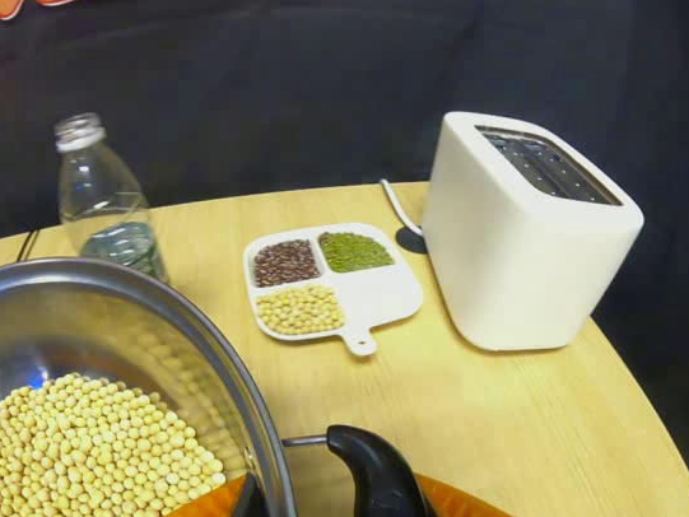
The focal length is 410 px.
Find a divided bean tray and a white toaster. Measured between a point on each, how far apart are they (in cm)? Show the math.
Divided bean tray: pixel (380, 292), depth ≈ 32.3 cm
White toaster: pixel (532, 222), depth ≈ 20.3 cm
Difference in the image plane ≈ 8.3 cm
Depth difference = 32.3 − 20.3 = 12.0 cm
Distance = √(difference in the image plane² + depth difference²) = √(8.3² + 12.0²) = 14.6 cm
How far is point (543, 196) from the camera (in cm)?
20.1
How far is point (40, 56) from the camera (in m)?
0.307
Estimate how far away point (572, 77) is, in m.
0.436
